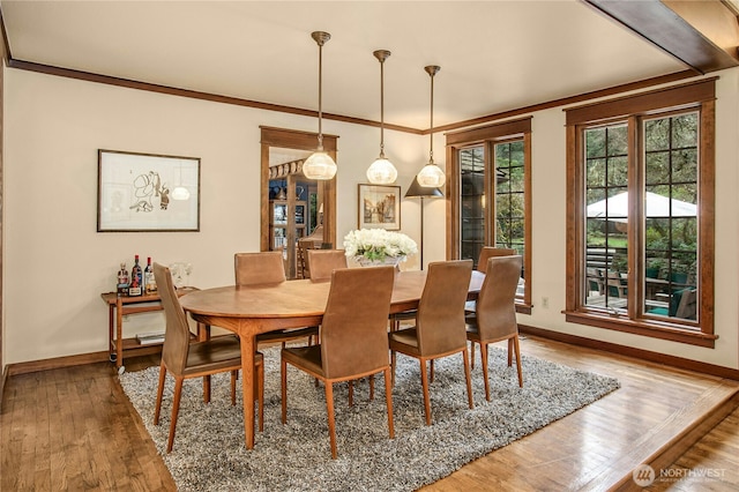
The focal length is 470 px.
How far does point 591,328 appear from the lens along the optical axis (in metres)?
4.50

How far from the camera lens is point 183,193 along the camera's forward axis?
4352 mm

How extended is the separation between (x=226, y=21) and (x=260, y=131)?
1907 millimetres

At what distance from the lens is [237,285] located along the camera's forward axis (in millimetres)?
3398

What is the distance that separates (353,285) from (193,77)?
2680 millimetres

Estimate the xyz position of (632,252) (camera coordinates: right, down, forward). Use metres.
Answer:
(2.38, 0.06, 4.22)

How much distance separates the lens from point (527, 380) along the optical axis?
3445 millimetres

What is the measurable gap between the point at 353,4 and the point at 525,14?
1.02 m

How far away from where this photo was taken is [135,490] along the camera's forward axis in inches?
81.3

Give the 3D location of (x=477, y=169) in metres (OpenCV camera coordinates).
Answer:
(1.32, -0.94, 5.70)

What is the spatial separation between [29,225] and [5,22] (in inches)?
59.0

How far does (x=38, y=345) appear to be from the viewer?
12.3 ft

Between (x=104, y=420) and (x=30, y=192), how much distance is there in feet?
6.63

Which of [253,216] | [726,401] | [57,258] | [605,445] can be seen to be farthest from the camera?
[253,216]

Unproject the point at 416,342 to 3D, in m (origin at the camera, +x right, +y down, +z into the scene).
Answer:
(0.29, 0.60, 2.89)

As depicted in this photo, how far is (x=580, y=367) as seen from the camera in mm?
3816

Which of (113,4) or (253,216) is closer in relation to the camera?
(113,4)

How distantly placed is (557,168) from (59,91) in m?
4.54

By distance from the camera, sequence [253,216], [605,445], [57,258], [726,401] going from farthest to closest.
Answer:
[253,216]
[57,258]
[726,401]
[605,445]

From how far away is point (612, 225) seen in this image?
4438 mm

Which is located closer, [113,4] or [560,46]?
[113,4]

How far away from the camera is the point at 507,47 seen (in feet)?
10.8

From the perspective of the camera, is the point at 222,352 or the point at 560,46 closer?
the point at 222,352
